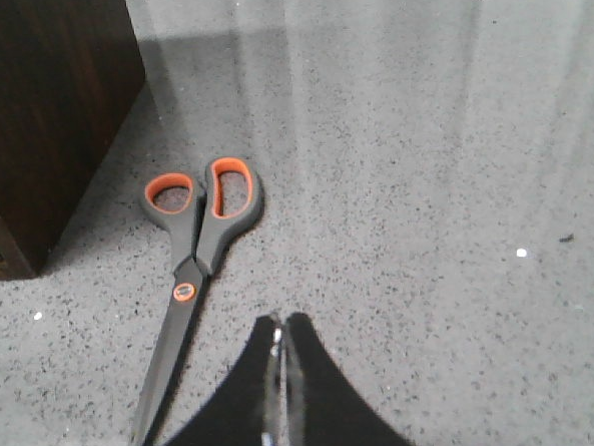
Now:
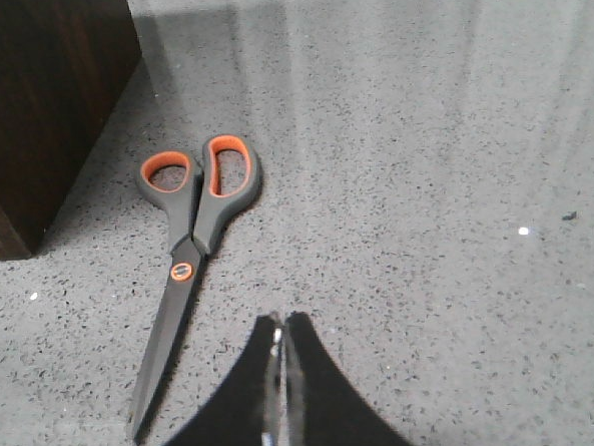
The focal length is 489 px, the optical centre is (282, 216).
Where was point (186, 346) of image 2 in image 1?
[188, 366]
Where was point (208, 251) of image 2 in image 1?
[211, 271]
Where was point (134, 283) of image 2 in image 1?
[137, 303]
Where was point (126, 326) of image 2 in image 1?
[129, 346]
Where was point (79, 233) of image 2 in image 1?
[83, 253]
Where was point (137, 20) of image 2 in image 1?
[142, 44]
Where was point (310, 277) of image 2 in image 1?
[310, 297]
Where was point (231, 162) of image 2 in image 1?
[234, 184]
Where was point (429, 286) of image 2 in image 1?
[428, 307]
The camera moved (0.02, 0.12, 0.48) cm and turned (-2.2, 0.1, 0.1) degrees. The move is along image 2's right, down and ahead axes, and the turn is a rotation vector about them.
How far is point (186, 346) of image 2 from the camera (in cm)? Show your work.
Same point in image 1: (188, 366)
Lens distortion: small
With the camera's turn undone = (188, 366) rotated by (2.2, -0.1, -0.1) degrees = (188, 346)
Disparity in x = 188 − 186 = 2 px, too small to triangulate
Estimated depth ≈ 22.4 cm
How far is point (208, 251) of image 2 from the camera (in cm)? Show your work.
Same point in image 1: (211, 271)
Lens distortion: small
With the camera's turn undone = (211, 271) rotated by (2.2, -0.1, -0.1) degrees = (210, 252)
Disparity in x = 210 − 208 = 2 px, too small to triangulate
Estimated depth ≈ 25.7 cm
